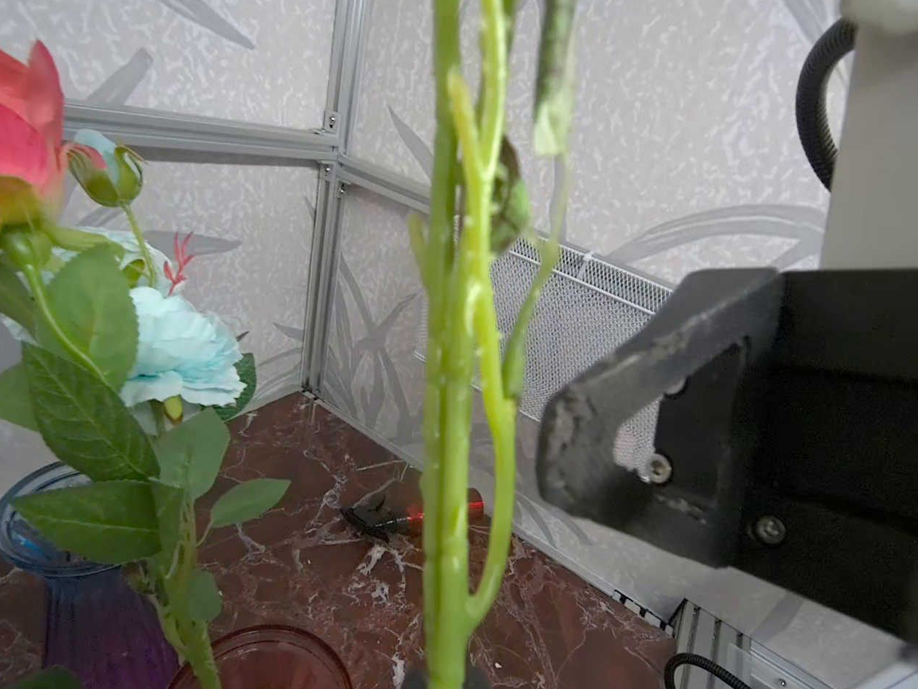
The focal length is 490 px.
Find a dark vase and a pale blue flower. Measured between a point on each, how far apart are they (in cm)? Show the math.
Dark vase: at (285, 678), depth ≈ 29.3 cm
Pale blue flower: at (187, 347), depth ≈ 20.6 cm
Offset in the image plane ≈ 17.4 cm
Depth offset = 29.3 - 20.6 = 8.7 cm
Distance = √(offset in the image plane² + depth offset²) = √(17.4² + 8.7²) = 19.5 cm
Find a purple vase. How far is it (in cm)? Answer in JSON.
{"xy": [105, 639], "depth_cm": 34.6}
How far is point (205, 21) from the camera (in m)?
0.547
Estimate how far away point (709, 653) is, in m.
0.644
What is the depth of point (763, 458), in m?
0.122
